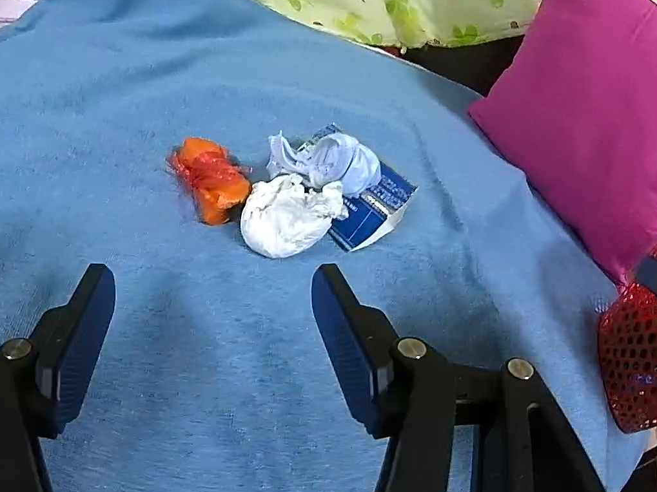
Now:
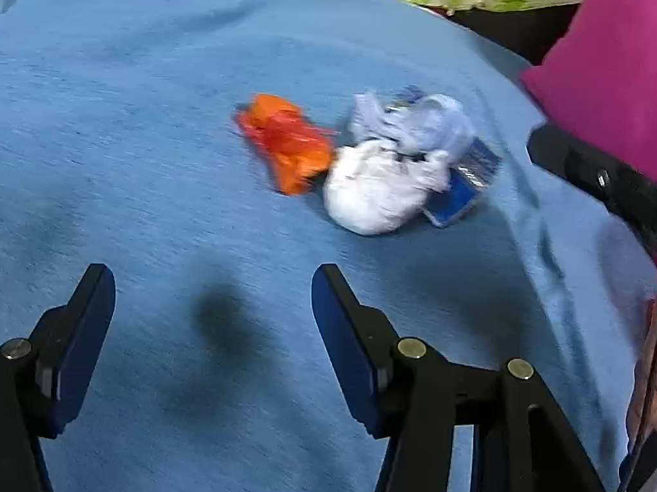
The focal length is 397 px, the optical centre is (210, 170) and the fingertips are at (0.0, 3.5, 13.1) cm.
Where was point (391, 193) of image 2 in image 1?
[295, 221]
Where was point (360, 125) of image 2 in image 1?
[274, 163]
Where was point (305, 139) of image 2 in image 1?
[222, 176]
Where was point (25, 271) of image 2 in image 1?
out of view
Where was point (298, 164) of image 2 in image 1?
[218, 198]
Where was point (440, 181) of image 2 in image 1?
[335, 209]
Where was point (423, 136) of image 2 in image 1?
[326, 170]
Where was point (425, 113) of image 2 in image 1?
[327, 150]
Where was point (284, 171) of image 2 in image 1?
[206, 204]
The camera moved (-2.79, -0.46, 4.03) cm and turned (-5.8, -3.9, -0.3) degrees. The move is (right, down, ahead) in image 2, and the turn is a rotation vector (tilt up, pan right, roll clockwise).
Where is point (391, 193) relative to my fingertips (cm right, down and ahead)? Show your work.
Same point in image 1: (295, 221)
Lens distortion: too large to triangulate
Depth: about 19.6 cm
Right of the camera: about 9.6 cm
Down from the camera: about 1.2 cm
Offset = (right, down, depth) - fingertips = (9.6, 1.2, 19.6) - (0.0, 3.5, 13.1) = (9.6, -2.3, 6.5) cm
Between the fingers? no
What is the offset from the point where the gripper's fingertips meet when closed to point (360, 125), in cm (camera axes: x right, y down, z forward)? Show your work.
Same point in image 1: (274, 163)
Lens distortion: too large to triangulate
Depth: about 22.6 cm
Right of the camera: about 9.1 cm
Down from the camera: about -2.7 cm
Offset = (right, down, depth) - fingertips = (9.1, -2.7, 22.6) - (0.0, 3.5, 13.1) = (9.1, -6.2, 9.5) cm
Between the fingers? no
